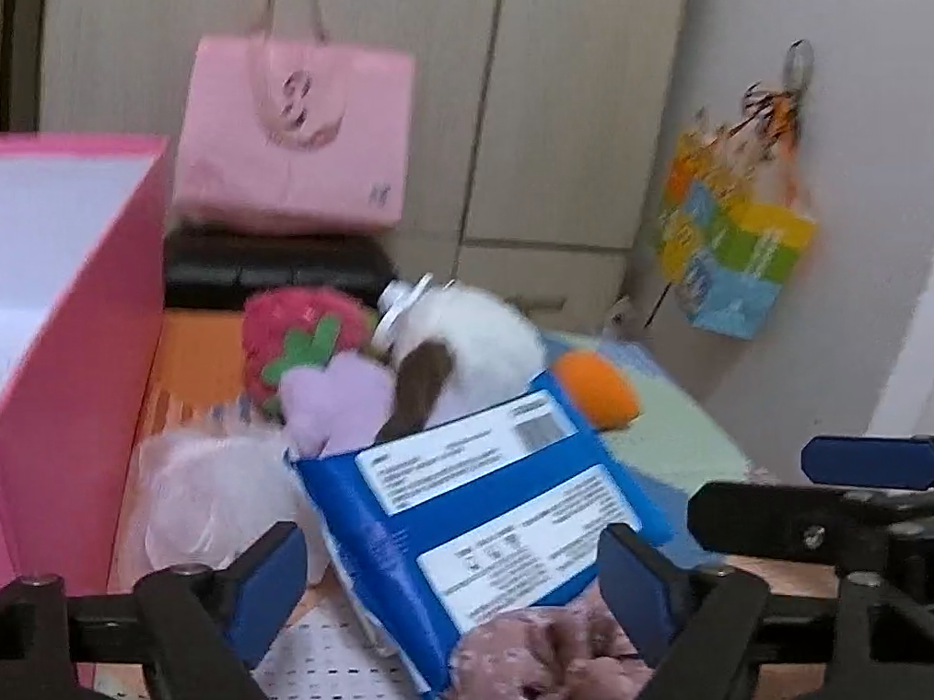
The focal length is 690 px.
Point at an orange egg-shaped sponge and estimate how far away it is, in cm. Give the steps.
Position in the image: (600, 383)
Endpoints: (573, 348), (627, 429)
Size in pixels = sqrt((627 - 573)**2 + (429 - 348)**2) = 97 px
Physical size ~ 5.2 cm
Distance = focal length * physical size / size in pixels = 690 * 5.2 / 97 = 37.0 cm
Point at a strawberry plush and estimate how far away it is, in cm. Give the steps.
Position in the image: (300, 342)
Endpoints: (243, 373), (344, 294)
Size in pixels = sqrt((344 - 243)**2 + (373 - 294)**2) = 128 px
Physical size ~ 6.2 cm
Distance = focal length * physical size / size in pixels = 690 * 6.2 / 128 = 33.4 cm
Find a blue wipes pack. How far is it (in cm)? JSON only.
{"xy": [484, 517], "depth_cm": 21.9}
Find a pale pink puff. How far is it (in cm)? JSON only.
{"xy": [208, 498], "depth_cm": 19.5}
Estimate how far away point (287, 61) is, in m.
0.88
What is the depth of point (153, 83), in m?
0.89
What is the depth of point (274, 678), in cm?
19.5
